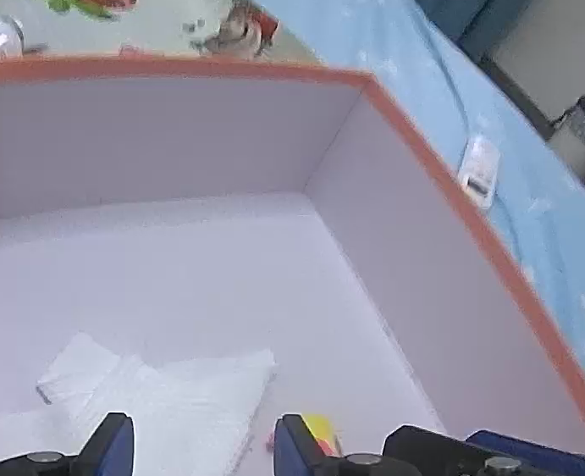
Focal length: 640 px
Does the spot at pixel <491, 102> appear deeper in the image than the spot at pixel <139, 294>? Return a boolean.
True

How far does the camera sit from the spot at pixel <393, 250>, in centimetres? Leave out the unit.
42.4

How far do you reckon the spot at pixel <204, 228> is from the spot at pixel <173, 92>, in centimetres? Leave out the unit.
10.6

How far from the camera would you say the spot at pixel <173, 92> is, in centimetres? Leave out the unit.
35.5

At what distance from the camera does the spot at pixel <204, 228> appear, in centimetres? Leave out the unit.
42.6

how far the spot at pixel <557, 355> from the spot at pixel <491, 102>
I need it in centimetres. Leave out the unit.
54.8

